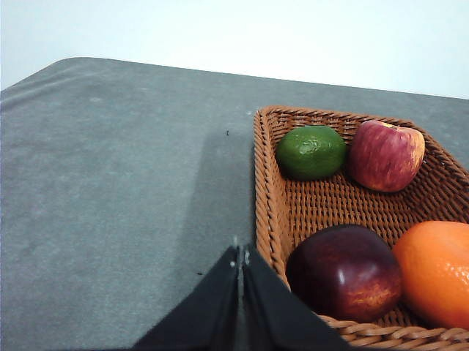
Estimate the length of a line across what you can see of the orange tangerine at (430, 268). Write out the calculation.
Real size ~ 6.7 cm
Edge pixels: (430, 221), (430, 321)
Size in the image = 321 - 221 = 100 px
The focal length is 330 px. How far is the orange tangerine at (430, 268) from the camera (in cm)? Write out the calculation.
Depth = focal length * real size / size in the image = 330 * 6.7 / 100 = 22.1 cm
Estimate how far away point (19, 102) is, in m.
0.484
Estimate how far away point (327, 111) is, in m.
0.405
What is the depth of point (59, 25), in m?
0.668
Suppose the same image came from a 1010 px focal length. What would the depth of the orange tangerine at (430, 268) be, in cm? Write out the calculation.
Depth = focal length * real size / size in the image = 1010 * 6.7 / 100 = 67.7 cm
